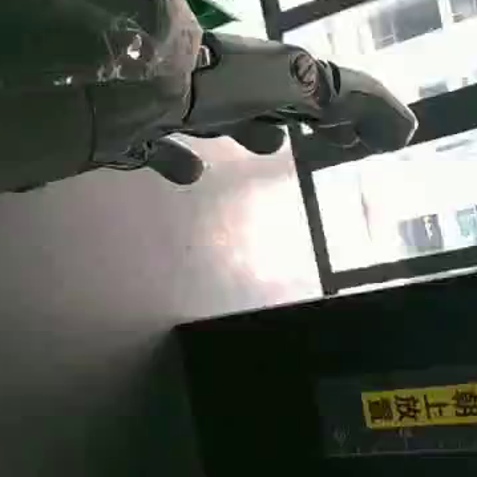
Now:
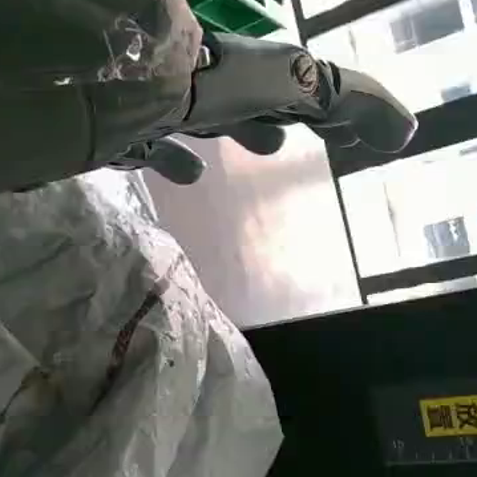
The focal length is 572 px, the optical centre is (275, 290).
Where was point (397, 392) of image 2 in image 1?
[343, 384]
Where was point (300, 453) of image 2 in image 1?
[248, 445]
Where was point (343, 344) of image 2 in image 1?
[290, 337]
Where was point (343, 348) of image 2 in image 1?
[290, 341]
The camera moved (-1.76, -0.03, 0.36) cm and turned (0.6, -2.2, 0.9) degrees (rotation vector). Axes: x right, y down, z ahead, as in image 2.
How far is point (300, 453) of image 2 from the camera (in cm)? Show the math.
In image 1: (248, 445)
Lens distortion: small
Without the rotation = (248, 445) rotated by (-0.6, 2.2, -0.9) degrees = (272, 452)
Shift in x = 272 − 300 = -28 px
Pixels from centre = 272 − 275 = -3 px
Depth = (focal length × move right − pixels from centre × move ahead) / shift = (572 × (-1.76) − (-3) × 0.36) / (-28) = (-1006.72 − (-1.08)) / (-28) = -1005.64 / (-28) = 35.9 cm
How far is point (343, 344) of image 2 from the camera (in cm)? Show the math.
In image 1: (290, 337)
Lens distortion: small
Without the rotation = (290, 337) rotated by (-0.6, 2.2, -0.9) degrees = (313, 343)
Shift in x = 313 − 343 = -30 px
Pixels from centre = 313 − 275 = 38 px
Depth = (focal length × move right − pixels from centre × move ahead) / shift = (572 × (-1.76) − 38 × 0.36) / (-30) = (-1006.72 − 13.68) / (-30) = -1020.4 / (-30) = 34.0 cm
